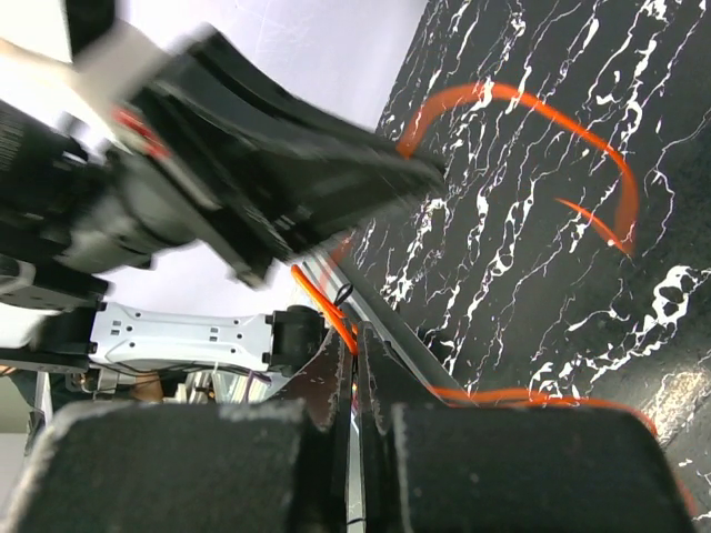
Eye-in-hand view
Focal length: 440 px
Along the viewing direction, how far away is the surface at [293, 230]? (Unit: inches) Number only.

8.4

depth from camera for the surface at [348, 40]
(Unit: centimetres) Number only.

71.0

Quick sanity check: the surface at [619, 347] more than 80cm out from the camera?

no

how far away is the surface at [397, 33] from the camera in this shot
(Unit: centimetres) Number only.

73.2

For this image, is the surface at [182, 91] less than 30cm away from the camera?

yes

